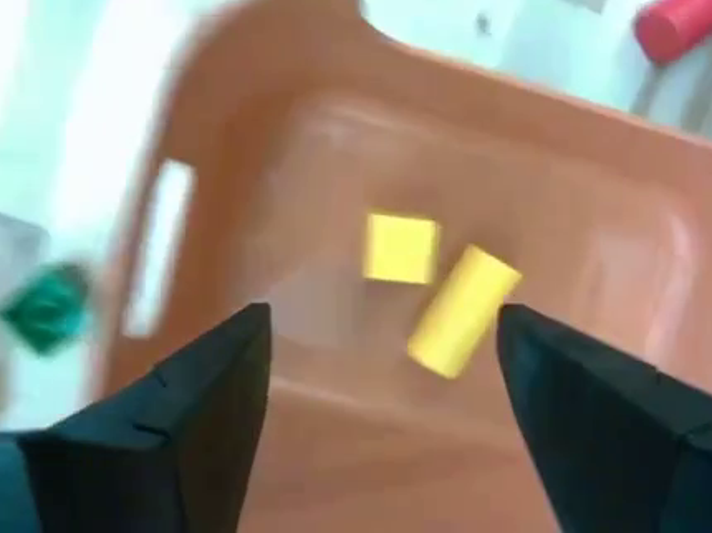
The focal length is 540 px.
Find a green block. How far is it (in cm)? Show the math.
Position in the image: (42, 312)
Endpoints: (30, 282), (78, 334)
Span in the image = √((78 − 30)² + (334 − 282)²) = 71 px
Physical span ≈ 3.2 cm
Distance = focal length × physical span ÷ span in the image = 540 × 3.2 ÷ 71 = 24.3 cm
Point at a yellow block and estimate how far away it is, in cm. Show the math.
Position in the image: (457, 318)
Endpoints: (427, 366), (496, 259)
Span in the image = √((496 − 427)² + (366 − 259)²) = 127 px
Physical span ≈ 6.0 cm
Distance = focal length × physical span ÷ span in the image = 540 × 6.0 ÷ 127 = 25.5 cm
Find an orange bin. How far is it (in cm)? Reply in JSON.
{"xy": [679, 240], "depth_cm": 28.1}
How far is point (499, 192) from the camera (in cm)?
27.0
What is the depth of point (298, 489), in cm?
21.5
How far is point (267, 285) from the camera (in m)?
0.27
